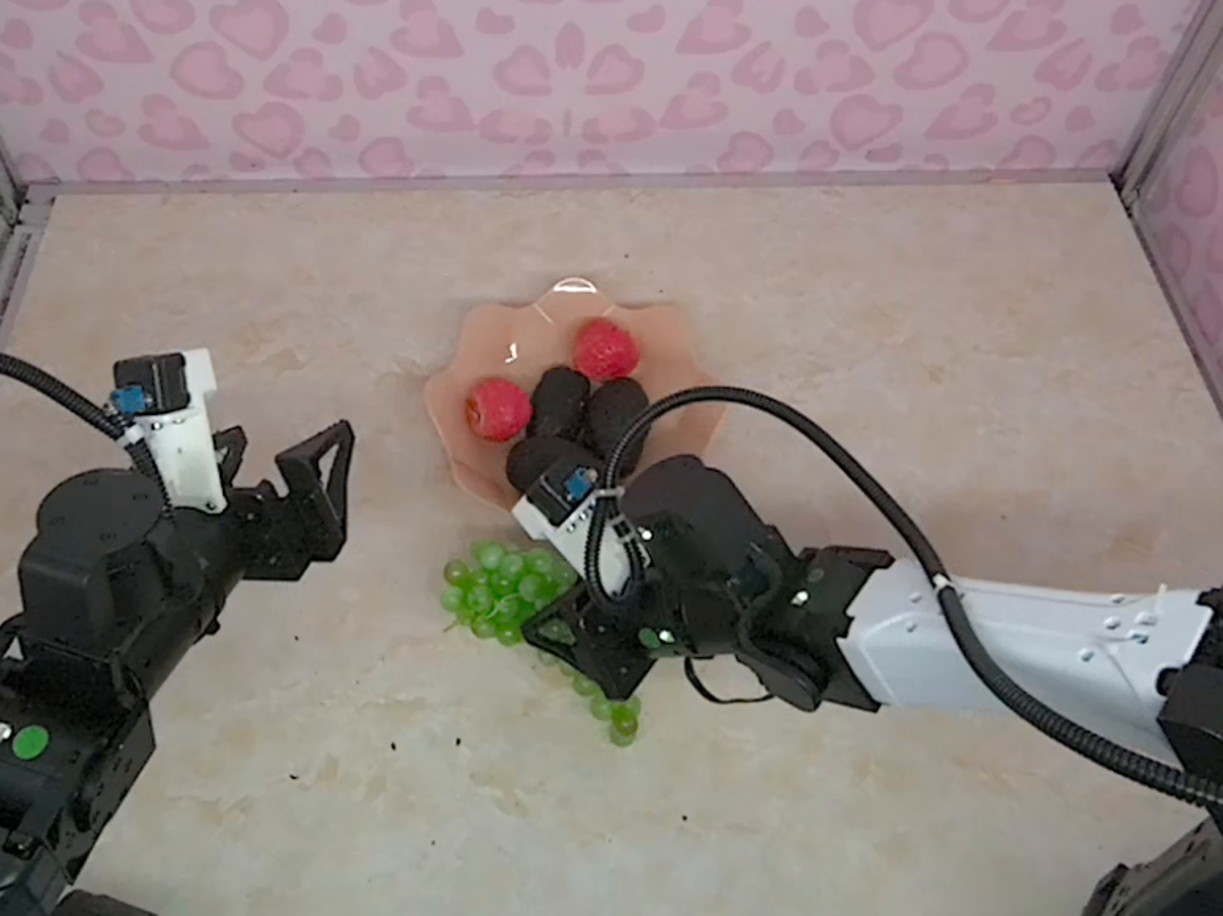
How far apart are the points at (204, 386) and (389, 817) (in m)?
0.379
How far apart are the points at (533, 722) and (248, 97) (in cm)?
65.8
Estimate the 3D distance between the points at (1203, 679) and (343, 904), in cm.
58.4
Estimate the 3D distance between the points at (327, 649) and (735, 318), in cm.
48.0
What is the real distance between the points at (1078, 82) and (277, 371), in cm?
83.8
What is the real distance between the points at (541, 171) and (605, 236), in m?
0.121
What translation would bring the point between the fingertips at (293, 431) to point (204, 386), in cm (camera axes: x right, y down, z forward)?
-3.2, -3.7, -9.3
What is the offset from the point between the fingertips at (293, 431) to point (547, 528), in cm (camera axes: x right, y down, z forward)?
16.3, 6.6, 2.4
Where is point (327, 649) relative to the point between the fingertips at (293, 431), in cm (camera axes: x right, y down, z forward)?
-0.3, 19.0, 16.6
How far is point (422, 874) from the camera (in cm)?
81.6
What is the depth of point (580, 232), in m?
1.196
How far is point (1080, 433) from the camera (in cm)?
104.0
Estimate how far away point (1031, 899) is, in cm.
80.4
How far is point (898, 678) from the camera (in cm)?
60.7
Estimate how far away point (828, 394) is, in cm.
107.0
